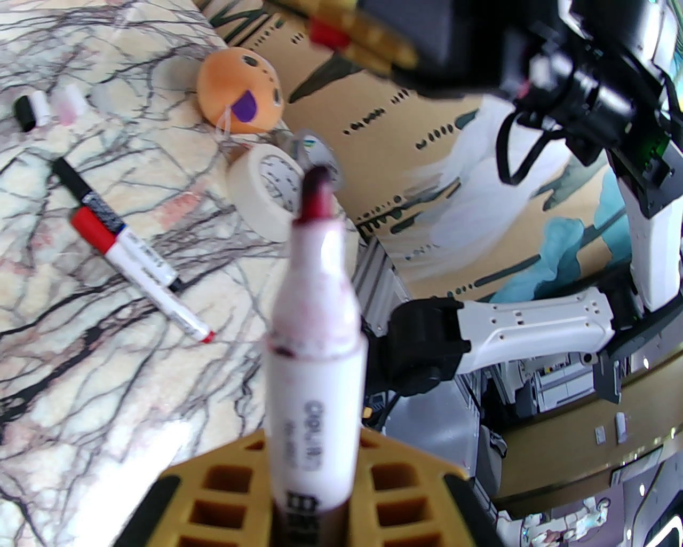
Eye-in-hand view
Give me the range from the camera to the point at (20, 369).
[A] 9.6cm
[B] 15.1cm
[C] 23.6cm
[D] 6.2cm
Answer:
[B]
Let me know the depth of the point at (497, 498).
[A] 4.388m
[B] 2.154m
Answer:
[B]
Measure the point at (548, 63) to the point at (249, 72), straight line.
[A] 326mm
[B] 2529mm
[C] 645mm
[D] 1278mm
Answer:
[A]
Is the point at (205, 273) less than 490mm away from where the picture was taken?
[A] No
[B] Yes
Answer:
[B]
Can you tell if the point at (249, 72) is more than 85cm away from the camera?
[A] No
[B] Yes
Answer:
[A]
